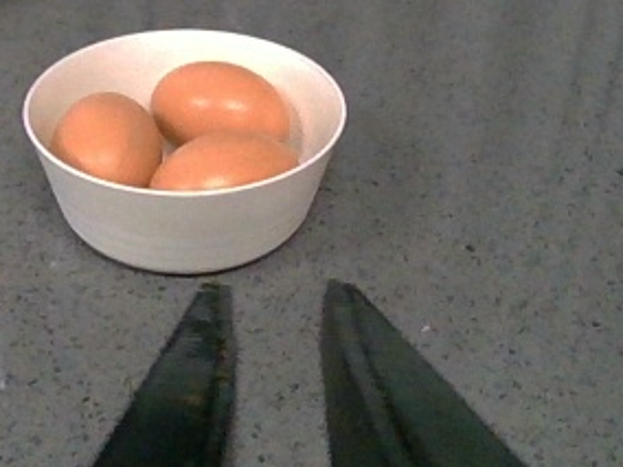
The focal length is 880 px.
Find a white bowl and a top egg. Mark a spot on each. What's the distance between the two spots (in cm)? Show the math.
White bowl: pixel (152, 231), depth ≈ 28.9 cm
Top egg: pixel (207, 95), depth ≈ 34.5 cm
Difference in the image plane ≈ 5.0 cm
Depth difference = 34.5 − 28.9 = 5.6 cm
Straight-line distance = √(difference in the image plane² + depth difference²) = √(5.0² + 5.6²) = 7.5 cm
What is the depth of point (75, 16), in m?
0.503
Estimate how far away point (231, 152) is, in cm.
29.9
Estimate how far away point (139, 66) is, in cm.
36.7
